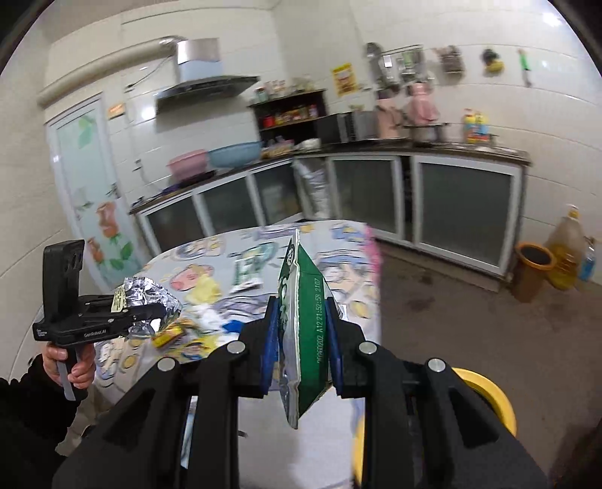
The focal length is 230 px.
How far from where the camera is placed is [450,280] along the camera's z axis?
116.0 cm

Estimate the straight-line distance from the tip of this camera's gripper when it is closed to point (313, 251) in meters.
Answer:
0.564

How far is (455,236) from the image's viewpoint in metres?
1.073

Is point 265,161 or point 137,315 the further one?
point 265,161

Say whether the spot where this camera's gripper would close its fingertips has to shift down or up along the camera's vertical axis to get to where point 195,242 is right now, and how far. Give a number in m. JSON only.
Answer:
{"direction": "up", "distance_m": 0.047}

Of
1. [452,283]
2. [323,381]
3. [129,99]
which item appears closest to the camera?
[323,381]

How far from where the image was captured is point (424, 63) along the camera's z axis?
3.626 ft

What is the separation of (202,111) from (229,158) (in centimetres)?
74.4

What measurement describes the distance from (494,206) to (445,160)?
0.340m

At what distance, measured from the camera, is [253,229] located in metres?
0.950

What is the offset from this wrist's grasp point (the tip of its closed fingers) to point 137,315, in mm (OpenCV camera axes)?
(-182, 42, 71)

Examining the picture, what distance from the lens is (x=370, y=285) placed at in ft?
1.817

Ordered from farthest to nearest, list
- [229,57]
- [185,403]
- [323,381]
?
[229,57] → [323,381] → [185,403]

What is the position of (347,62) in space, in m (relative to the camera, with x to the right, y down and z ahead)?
(0.423, -1.660, 1.591)

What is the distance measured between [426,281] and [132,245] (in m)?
2.507

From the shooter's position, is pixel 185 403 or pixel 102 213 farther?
pixel 102 213

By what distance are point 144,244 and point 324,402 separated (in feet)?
7.536

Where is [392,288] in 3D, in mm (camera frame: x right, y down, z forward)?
(525, 252, 1246)

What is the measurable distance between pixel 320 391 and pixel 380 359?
0.115ft

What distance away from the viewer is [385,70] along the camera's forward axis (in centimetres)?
136.3

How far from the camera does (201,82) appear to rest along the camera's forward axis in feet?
4.532

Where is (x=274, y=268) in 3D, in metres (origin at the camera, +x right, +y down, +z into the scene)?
(-0.076, 0.067, 0.649)

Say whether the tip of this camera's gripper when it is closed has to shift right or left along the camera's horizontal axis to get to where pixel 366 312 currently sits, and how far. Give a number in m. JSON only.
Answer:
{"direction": "right", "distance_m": 0.140}

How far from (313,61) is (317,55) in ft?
0.325

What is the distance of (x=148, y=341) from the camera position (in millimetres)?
436

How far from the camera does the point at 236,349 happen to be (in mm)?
79

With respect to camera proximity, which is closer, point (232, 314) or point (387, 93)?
point (232, 314)
